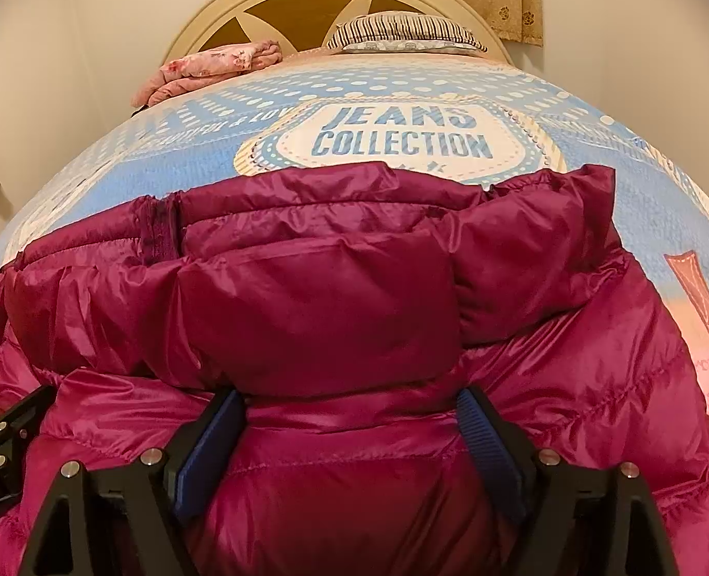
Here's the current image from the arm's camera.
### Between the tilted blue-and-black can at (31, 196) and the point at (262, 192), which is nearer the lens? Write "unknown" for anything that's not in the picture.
unknown

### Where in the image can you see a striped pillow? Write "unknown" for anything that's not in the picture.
(401, 34)

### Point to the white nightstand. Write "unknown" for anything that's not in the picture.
unknown

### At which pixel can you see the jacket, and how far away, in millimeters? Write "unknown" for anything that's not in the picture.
(344, 492), 78 millimeters

